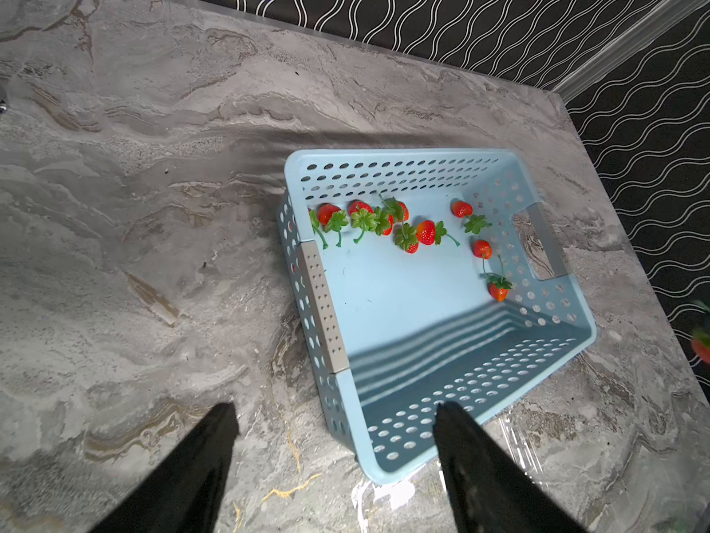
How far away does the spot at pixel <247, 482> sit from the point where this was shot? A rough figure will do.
217mm
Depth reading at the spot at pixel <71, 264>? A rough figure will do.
200mm
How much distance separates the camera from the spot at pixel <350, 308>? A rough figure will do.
293mm
